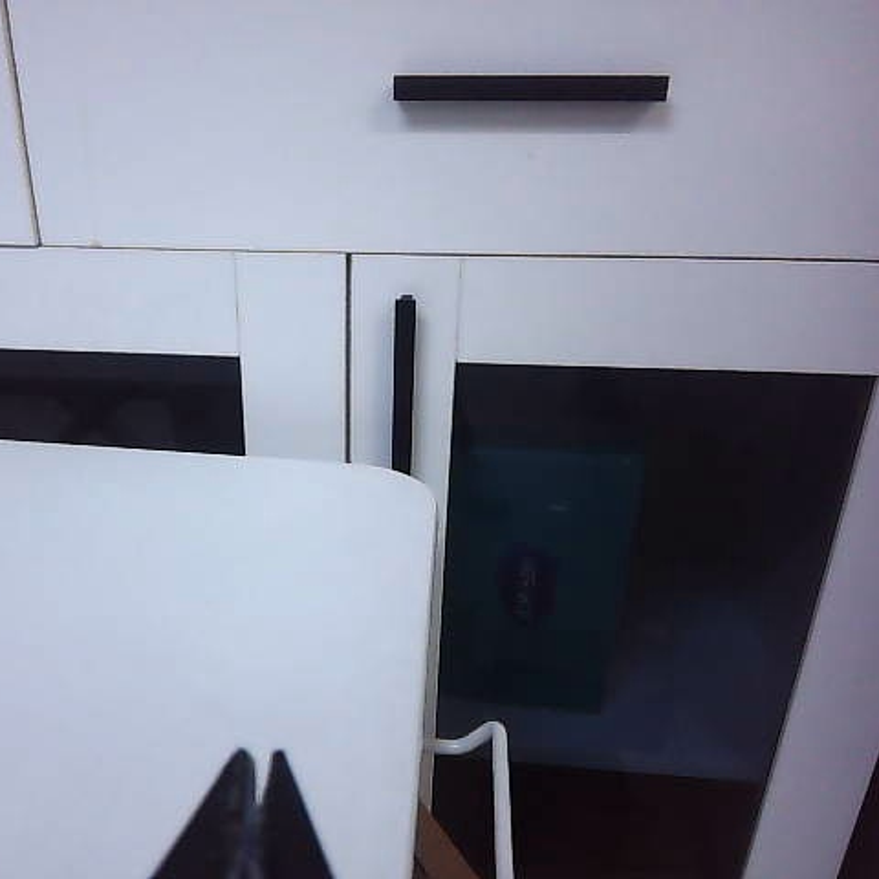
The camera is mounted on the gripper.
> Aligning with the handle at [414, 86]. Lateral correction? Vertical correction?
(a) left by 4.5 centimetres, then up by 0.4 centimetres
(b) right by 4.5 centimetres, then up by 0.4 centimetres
(b)
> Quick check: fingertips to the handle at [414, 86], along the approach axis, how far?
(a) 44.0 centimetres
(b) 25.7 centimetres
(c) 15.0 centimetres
(a)
